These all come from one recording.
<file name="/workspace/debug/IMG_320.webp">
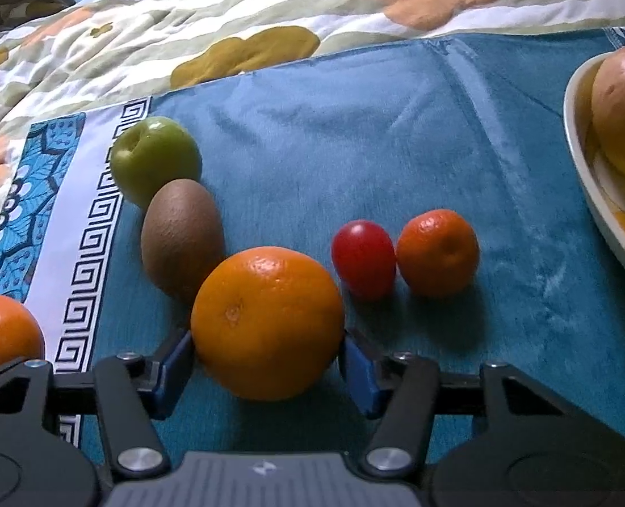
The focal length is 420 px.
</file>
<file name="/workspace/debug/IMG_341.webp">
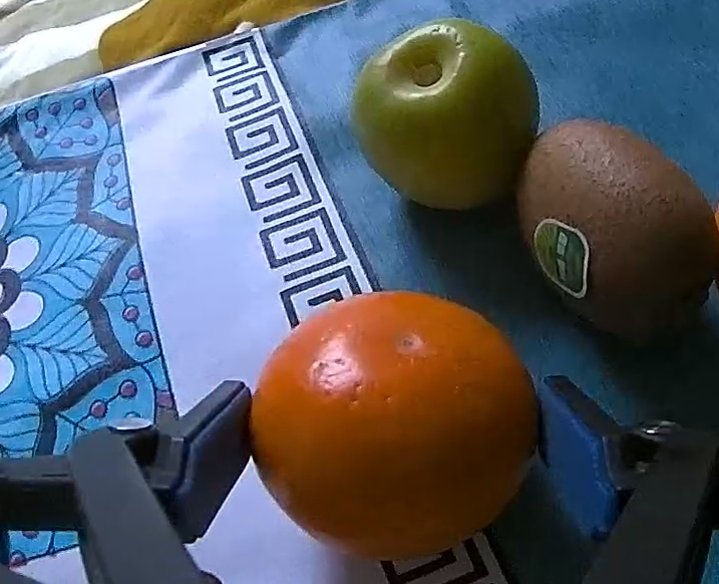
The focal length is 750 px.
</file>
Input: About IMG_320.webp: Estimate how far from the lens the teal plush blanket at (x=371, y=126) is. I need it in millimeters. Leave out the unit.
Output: 250
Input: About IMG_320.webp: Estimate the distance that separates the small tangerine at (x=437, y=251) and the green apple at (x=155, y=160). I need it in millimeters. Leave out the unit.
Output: 150
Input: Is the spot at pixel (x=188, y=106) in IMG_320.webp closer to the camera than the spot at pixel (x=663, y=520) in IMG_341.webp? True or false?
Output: false
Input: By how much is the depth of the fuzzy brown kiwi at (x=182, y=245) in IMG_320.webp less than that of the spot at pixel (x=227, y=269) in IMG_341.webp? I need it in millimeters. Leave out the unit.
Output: 45
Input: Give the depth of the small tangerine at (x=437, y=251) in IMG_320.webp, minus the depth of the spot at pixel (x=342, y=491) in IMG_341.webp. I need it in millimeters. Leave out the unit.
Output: 35
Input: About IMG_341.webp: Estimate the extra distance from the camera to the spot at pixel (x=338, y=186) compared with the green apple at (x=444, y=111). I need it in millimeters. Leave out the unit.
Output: 48
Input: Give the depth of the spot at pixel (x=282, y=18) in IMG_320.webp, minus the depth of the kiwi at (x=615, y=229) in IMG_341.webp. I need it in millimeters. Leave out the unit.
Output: 502
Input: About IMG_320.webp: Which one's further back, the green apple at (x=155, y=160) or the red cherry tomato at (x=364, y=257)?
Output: green apple
